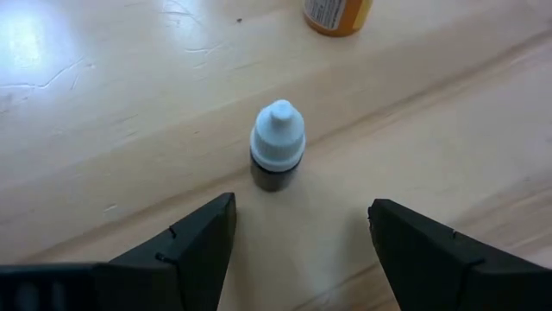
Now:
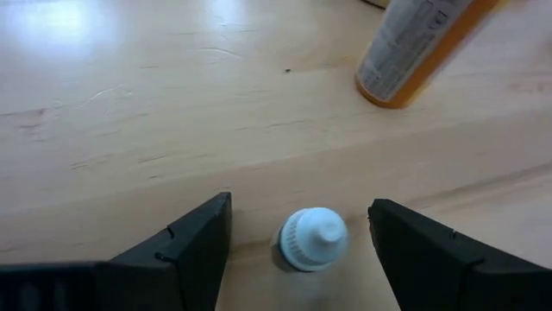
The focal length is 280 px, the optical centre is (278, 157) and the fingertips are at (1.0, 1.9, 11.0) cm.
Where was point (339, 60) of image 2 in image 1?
[285, 1]
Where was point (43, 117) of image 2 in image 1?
[12, 101]
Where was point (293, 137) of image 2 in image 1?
[253, 78]
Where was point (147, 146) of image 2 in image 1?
[118, 109]
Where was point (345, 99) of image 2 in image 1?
[296, 36]
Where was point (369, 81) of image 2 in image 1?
[315, 12]
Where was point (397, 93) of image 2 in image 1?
[342, 17]
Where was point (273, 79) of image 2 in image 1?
[227, 30]
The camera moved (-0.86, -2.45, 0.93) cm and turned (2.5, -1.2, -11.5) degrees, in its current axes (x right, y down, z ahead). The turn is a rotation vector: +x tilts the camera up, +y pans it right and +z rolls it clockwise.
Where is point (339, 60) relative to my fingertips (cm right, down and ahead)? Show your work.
In image 1: (285, 1)
Lens distortion: small
With the camera's turn undone = (285, 1) rotated by (-2.5, 1.2, 11.5) degrees = (320, 21)
Parallax in y = 21 - 60 = -39 px
Pixels from centre = 21 - 157 = -136 px
Depth = (focal length × move down - pixels from centre × move ahead) / parallax = (280 × (-2.45) - (-136) × 0.93) / (-39) = (-686 - (-126.48)) / (-39) = -559.52 / (-39) = 14.3 cm
Right of the camera = (x - centre x) × depth / focal length = (339 - 278) × 14.3 / 280 = 3.1 cm
Down from the camera = (y - centre y) × depth / focal length = (60 - 157) × 14.3 / 280 = -5.0 cm
From the fingertips = (right, down, depth) - fingertips = (3.1, -5.0, 14.3) - (1.0, 1.9, 11.0) = (2.1, -6.9, 3.3) cm
Between the fingers? no
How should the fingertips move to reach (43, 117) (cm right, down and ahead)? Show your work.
In image 1: (12, 101)
Lens distortion: small
With the camera's turn undone = (12, 101) rotated by (-2.5, 1.2, 11.5) degrees = (41, 65)
Parallax in y = 65 - 117 = -52 px
Pixels from centre = 65 - 157 = -92 px
Depth = (focal length × move down - pixels from centre × move ahead) / parallax = (280 × (-2.45) - (-92) × 0.93) / (-52) = (-686 - (-85.56)) / (-52) = -600.44 / (-52) = 11.5 cm
Right of the camera ≈ -9.8 cm
Down from the camera ≈ -1.7 cm
From the fingertips = (right, down, depth) - fingertips = (-9.8, -1.7, 11.5) - (1.0, 1.9, 11.0) = (-10.8, -3.6, 0.5) cm
Between the fingers? no
